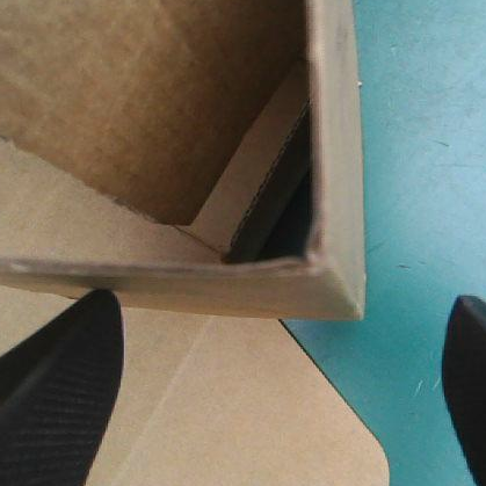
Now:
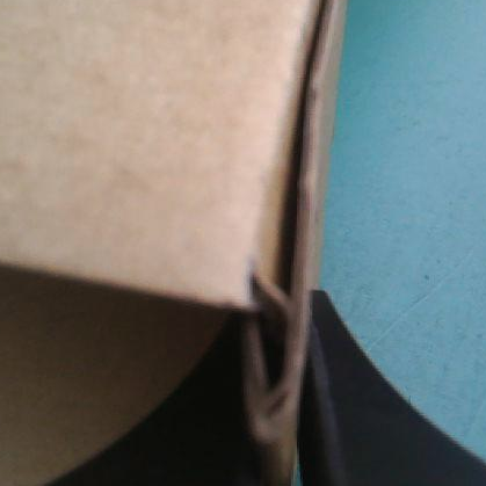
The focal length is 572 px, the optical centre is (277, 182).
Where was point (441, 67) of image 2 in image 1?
out of view
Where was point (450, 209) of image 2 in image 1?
out of view
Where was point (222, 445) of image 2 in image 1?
on the gripper
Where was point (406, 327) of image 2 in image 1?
out of view
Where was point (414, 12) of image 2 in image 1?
out of view
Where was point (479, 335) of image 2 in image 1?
out of view
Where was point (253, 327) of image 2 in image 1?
on the gripper
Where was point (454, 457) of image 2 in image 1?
on the gripper
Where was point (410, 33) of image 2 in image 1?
out of view
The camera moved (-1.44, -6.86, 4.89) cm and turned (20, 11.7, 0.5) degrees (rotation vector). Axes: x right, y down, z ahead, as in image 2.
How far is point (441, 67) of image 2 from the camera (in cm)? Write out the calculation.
Same point in image 1: out of view, so can't triangulate
Depth by eye ≈ 30.2 cm
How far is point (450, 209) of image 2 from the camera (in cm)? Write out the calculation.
Same point in image 1: out of view, so can't triangulate
Depth by eye ≈ 26.4 cm
